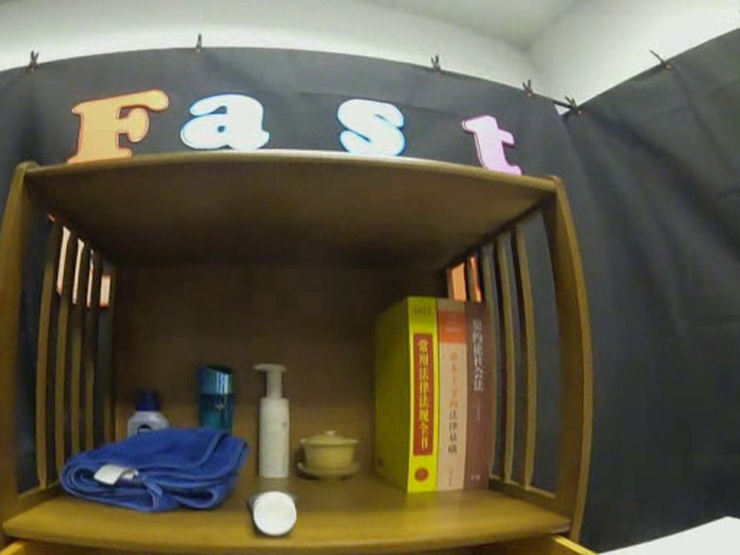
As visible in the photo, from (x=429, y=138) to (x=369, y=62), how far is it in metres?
0.343

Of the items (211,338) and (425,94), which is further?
(425,94)

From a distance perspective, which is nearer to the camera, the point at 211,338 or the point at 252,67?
the point at 211,338

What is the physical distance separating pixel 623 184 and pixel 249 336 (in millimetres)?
1332

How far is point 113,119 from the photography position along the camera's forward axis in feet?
3.321

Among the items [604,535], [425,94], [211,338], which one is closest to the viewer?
[211,338]

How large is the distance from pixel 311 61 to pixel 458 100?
0.432 metres

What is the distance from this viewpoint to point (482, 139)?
1275 millimetres

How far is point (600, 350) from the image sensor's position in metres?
1.144

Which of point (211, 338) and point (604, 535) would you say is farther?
point (604, 535)

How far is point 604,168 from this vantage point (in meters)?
1.375

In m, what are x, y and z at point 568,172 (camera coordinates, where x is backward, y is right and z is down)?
(-1.339, 0.617, -0.399)

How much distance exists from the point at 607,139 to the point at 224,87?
121.3 cm

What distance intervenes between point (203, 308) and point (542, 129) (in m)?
1.232

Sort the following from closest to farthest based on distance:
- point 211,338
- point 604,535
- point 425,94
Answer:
point 211,338 < point 604,535 < point 425,94

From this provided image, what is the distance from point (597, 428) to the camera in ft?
3.547

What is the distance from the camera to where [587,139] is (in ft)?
4.585

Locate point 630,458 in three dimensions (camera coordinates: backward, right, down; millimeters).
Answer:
(-1091, 766, 501)

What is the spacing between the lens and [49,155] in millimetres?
946

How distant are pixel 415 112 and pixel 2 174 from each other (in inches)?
42.62

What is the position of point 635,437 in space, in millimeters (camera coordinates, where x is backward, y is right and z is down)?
(-1114, 777, 437)

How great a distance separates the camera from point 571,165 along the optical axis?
4.450ft

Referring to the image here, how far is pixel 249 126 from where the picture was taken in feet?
3.576
